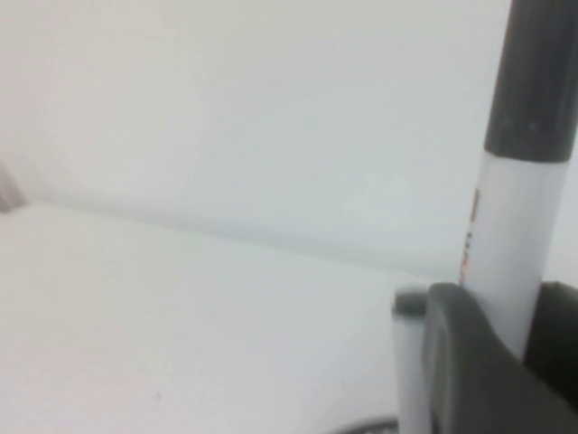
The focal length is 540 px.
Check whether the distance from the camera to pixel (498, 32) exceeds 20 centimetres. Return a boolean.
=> True
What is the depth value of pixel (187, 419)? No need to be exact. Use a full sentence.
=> The camera depth at pixel (187, 419) is 37 centimetres.
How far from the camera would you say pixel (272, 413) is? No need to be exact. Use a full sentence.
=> From where the picture was taken, pixel (272, 413) is about 36 centimetres away.
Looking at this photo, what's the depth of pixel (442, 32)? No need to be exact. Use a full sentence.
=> The camera sees pixel (442, 32) at a depth of 40 centimetres.
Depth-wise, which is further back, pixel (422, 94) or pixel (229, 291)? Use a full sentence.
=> Out of pixel (422, 94) and pixel (229, 291), the one further from the camera is pixel (229, 291).
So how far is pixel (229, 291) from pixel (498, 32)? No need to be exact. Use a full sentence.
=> Pixel (229, 291) and pixel (498, 32) are 32 centimetres apart.
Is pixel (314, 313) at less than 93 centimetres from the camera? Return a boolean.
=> True
